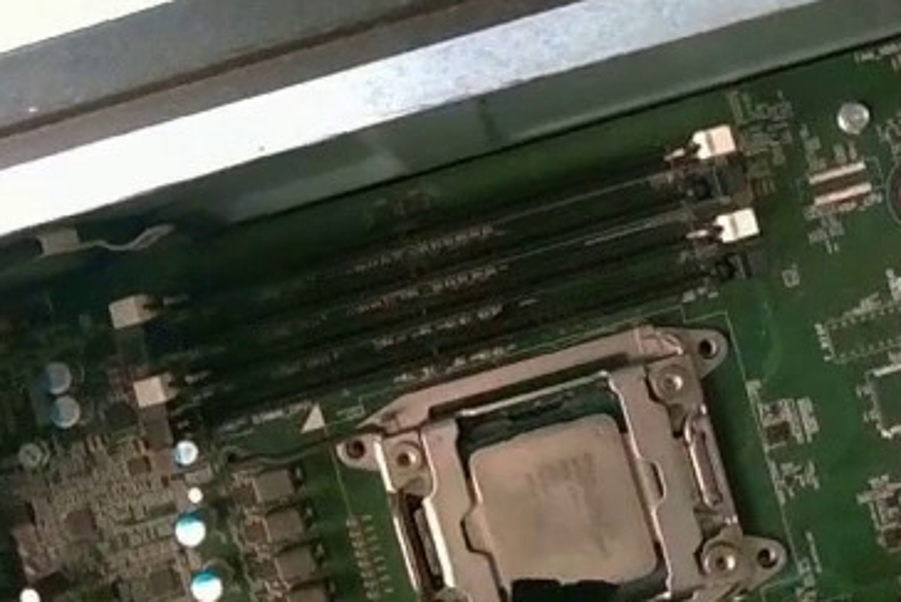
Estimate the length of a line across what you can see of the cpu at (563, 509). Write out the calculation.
True size ≈ 4.3 cm
Edges: (470, 535), (637, 489)
Size in the image = √((637 - 470)² + (535 - 489)²) = 173 px
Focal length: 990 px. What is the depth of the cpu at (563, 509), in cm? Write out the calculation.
Depth = focal length × true size / size in the image = 990 × 4.3 / 173 = 24.6 cm
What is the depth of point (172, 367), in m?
0.243
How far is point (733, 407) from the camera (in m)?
0.252
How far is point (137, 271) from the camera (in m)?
0.254
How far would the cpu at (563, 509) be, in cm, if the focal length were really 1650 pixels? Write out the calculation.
Depth = focal length × true size / size in the image = 1650 × 4.3 / 173 = 41.0 cm
